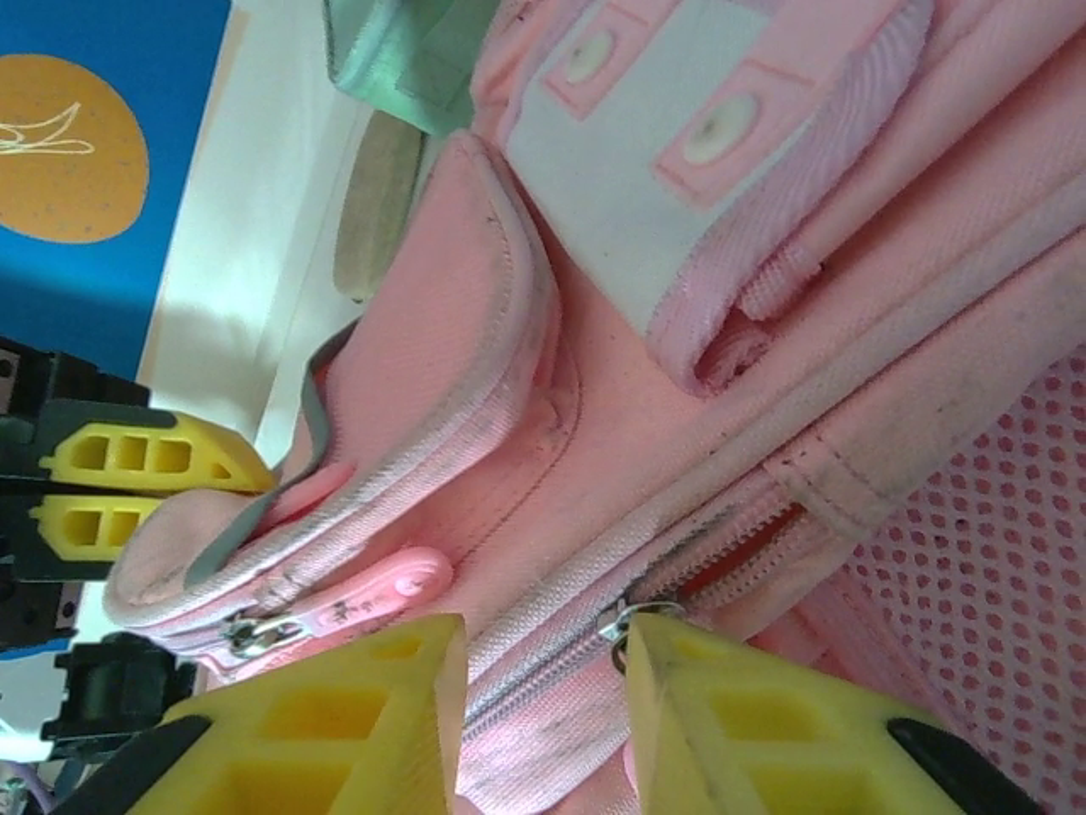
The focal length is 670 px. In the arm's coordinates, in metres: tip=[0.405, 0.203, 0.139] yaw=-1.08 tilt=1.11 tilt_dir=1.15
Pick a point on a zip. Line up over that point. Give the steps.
Zip: at (703, 576)
Where the gripper would land: (595, 646)
Gap right in the image ≈ 0.015 m
Gap up in the image ≈ 0.010 m
Image right, in the arm's axes = (cos(yaw), sin(yaw)) = (cos(-1.08), sin(-1.08)) = (0.471, -0.882)
Image up, in the arm's axes = (-sin(yaw), cos(yaw)) = (0.882, 0.471)
Move = gap right × image right + gap up × image up = 0.015 × (0.471, -0.882) + 0.010 × (0.882, 0.471) = (0.016, -0.009) m
Goal = tip + move = (0.405, 0.203) + (0.016, -0.009) = (0.421, 0.194) m
Length of the move = √(0.016² + (-0.009)²) = 0.018 m
Already lined up (within 0.02 m)? 0.018 < 0.02, so yes
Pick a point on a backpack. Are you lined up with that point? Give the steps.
Backpack: at (740, 258)
Where the gripper would land: (595, 646)
Gap right in the image ≈ 0.031 m
Gap up in the image ≈ 0.052 m
Image right, in the arm's axes = (cos(yaw), sin(yaw)) = (cos(-1.08), sin(-1.08)) = (0.471, -0.882)
Image up, in the arm's axes = (-sin(yaw), cos(yaw)) = (0.882, 0.471)
Move = gap right × image right + gap up × image up = 0.031 × (0.471, -0.882) + 0.052 × (0.882, 0.471) = (0.060, -0.003) m
Goal = tip + move = (0.405, 0.203) + (0.060, -0.003) = (0.465, 0.200) m
Length of the move = √(0.060² + (-0.003)²) = 0.060 m
Lined up (within 0.02 m)? 0.060 ≥ 0.02, so no
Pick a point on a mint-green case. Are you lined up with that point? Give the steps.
Mint-green case: at (401, 55)
Where the gripper would land: (595, 646)
Gap right in the image ≈ -0.198 m
Gap up in the image ≈ 0.306 m
Image right, in the arm's axes = (cos(yaw), sin(yaw)) = (cos(-1.08), sin(-1.08)) = (0.471, -0.882)
Image up, in the arm's axes = (-sin(yaw), cos(yaw)) = (0.882, 0.471)
Move = gap right × image right + gap up × image up = -0.198 × (0.471, -0.882) + 0.306 × (0.882, 0.471) = (0.177, 0.319) m
Goal = tip + move = (0.405, 0.203) + (0.177, 0.319) = (0.582, 0.522) m
Length of the move = √(0.177² + 0.319²) = 0.365 m
Lined up (within 0.02 m)? 0.365 ≥ 0.02, so no
